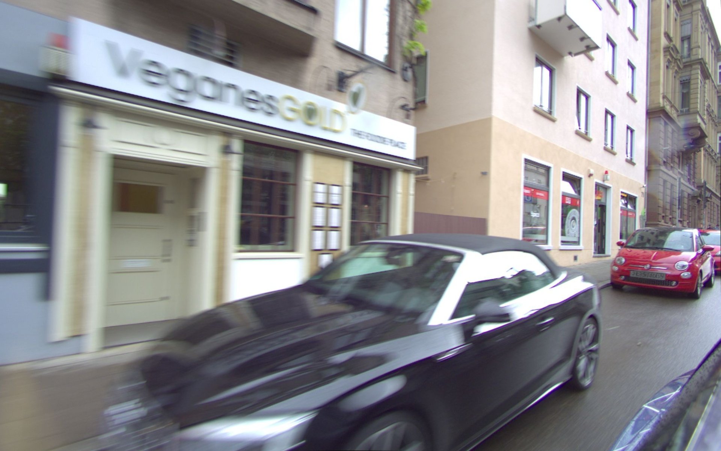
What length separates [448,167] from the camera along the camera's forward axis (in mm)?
10324

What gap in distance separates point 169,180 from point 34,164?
5.59 ft

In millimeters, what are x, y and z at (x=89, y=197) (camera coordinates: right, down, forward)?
(-2833, -244, 3972)

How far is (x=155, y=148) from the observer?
443cm

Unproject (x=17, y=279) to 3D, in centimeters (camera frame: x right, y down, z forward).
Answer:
(-328, 54, 361)

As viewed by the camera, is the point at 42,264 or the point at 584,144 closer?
the point at 42,264

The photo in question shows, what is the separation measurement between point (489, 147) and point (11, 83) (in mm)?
8891

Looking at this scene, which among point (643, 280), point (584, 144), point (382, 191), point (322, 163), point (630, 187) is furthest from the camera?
point (630, 187)

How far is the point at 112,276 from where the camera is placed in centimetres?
490

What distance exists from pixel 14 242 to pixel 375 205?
4971mm

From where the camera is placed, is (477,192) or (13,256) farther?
(477,192)

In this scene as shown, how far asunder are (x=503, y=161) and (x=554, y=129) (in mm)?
3460

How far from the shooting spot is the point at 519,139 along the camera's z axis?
33.7ft

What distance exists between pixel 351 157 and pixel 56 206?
395 cm

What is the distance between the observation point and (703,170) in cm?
3197

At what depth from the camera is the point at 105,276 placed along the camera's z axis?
486cm

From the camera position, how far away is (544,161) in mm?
11323

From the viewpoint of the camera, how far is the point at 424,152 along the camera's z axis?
36.1ft

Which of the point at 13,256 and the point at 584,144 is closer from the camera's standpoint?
the point at 13,256

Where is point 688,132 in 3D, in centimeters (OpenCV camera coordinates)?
(2167, -557, 2426)

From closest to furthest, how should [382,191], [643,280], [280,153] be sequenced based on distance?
[280,153] < [382,191] < [643,280]

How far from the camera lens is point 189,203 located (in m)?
5.46

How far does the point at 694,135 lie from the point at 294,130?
29549 mm
